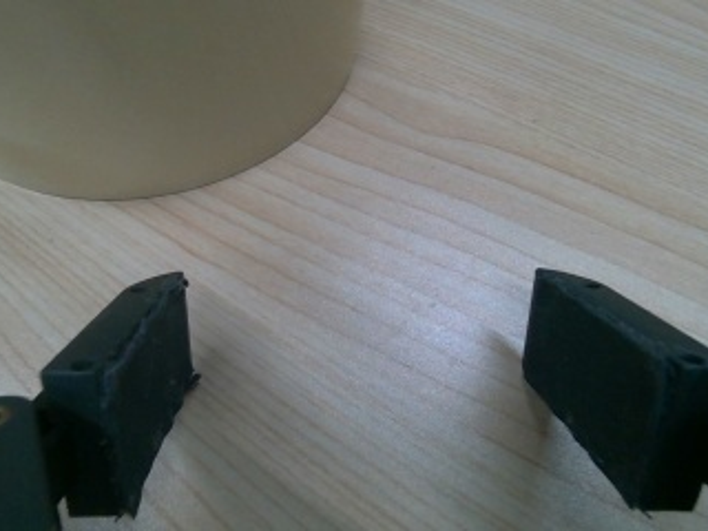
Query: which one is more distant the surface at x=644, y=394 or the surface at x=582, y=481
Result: the surface at x=582, y=481
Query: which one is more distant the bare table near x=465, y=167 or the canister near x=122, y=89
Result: the bare table
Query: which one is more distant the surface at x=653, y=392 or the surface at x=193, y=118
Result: the surface at x=193, y=118
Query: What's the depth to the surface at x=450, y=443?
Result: 10.0 centimetres
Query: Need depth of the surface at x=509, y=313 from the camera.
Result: 11.6 centimetres
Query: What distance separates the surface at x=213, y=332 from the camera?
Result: 10.8 centimetres
